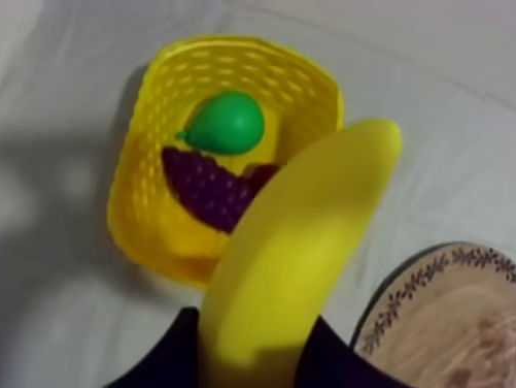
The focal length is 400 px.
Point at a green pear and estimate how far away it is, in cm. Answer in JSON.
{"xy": [227, 122], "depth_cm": 41.4}
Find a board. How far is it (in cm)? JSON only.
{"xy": [458, 319], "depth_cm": 43.6}
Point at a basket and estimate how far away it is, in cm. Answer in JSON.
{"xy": [136, 175], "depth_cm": 37.1}
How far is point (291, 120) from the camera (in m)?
0.439
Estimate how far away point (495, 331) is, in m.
0.431
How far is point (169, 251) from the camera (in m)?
0.390
